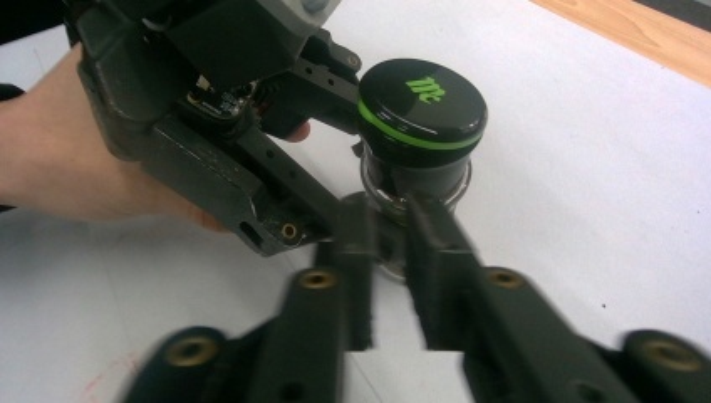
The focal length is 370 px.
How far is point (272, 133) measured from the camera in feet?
0.569

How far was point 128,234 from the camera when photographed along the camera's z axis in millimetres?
223

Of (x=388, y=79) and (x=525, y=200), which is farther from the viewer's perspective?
(x=525, y=200)

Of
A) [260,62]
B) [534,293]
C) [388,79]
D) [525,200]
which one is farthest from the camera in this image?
[525,200]

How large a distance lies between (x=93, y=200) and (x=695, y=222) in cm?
29.4

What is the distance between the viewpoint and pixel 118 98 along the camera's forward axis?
0.304 ft

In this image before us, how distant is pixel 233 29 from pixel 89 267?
201mm

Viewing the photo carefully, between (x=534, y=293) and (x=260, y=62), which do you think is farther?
(x=260, y=62)

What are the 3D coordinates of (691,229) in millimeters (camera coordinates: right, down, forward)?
(184, 15, 197)

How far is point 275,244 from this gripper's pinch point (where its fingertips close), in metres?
0.035

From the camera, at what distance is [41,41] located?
0.342 m

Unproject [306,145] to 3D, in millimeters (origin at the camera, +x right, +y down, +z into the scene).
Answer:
(-34, -38, 252)

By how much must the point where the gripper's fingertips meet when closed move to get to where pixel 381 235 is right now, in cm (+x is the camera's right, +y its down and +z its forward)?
(0.0, 0.5, 0.8)

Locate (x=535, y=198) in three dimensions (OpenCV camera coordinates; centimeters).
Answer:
(10.7, -0.1, 21.4)

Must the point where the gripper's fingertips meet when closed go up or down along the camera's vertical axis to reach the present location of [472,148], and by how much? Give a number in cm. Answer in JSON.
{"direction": "up", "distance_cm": 2.2}

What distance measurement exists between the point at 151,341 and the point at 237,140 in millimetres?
137

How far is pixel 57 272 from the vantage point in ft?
0.700

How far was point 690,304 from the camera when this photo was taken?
0.580 feet

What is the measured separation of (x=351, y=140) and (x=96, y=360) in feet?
0.626

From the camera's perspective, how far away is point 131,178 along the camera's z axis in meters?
0.132

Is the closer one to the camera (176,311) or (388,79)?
(388,79)

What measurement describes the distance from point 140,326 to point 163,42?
155 mm

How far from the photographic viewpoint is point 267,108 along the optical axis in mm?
155

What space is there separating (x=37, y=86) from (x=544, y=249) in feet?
0.793

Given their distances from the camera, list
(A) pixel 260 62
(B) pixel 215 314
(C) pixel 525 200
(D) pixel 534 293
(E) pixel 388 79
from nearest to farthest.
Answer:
(D) pixel 534 293
(A) pixel 260 62
(E) pixel 388 79
(B) pixel 215 314
(C) pixel 525 200

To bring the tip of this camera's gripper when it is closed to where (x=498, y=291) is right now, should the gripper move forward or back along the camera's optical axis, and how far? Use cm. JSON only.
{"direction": "back", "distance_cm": 4.7}

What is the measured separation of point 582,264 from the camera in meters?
0.192
